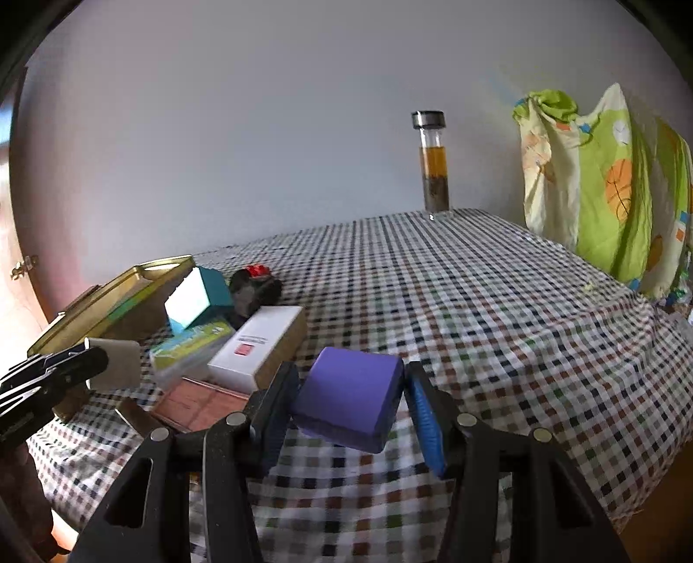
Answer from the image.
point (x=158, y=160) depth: 475 mm
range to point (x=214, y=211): 539 mm
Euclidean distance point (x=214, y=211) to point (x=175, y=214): 110 mm
